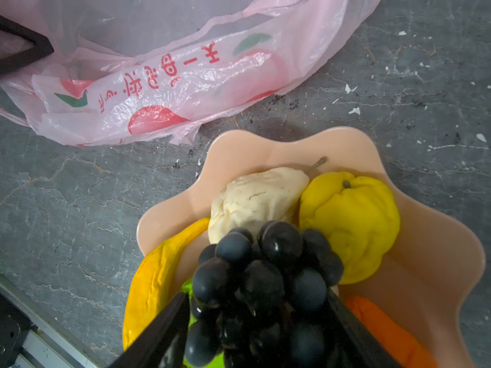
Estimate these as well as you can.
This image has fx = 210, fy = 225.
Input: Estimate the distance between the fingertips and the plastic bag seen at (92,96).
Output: 0.215 m.
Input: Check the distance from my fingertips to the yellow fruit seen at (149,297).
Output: 0.098 m.
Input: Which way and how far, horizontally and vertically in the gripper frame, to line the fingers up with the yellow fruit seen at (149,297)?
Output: Left: 0.076 m, down: 0.049 m.
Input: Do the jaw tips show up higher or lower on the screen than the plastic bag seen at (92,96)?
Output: Lower.
